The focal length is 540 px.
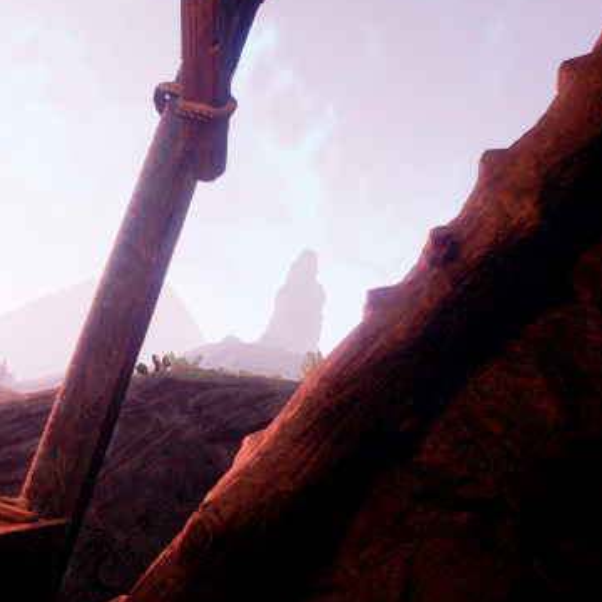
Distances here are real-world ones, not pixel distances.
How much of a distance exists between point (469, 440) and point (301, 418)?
721 millimetres

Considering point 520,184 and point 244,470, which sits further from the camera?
point 520,184

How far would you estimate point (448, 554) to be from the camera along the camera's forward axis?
80.9 inches

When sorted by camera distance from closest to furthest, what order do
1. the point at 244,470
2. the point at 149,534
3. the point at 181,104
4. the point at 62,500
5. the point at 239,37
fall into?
the point at 244,470, the point at 62,500, the point at 181,104, the point at 239,37, the point at 149,534

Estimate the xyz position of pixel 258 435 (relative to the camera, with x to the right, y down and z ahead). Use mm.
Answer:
(-176, 562, 2236)

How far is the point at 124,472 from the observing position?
4.25 meters

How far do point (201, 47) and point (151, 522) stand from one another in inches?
123

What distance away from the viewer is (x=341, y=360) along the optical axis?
2133 mm

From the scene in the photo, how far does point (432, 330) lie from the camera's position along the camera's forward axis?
218 cm

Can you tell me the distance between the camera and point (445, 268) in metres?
2.26

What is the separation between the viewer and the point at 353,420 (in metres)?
2.10

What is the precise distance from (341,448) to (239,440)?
266 centimetres

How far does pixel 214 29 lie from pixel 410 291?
4.98ft

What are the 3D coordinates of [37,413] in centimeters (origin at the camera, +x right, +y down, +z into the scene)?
(-252, 108, 515)

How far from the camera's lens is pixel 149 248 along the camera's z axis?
2.62 meters

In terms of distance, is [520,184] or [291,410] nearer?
[291,410]

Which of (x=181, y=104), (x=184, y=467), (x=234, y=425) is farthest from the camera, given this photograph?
(x=234, y=425)

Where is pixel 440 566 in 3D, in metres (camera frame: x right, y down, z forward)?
(0.53, 1.01, 2.04)

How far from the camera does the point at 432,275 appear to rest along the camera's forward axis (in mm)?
2263

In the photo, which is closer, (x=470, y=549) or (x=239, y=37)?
(x=470, y=549)

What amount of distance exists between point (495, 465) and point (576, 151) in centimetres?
150

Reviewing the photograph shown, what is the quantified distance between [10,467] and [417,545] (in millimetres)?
3588

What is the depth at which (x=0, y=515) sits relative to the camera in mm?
1958
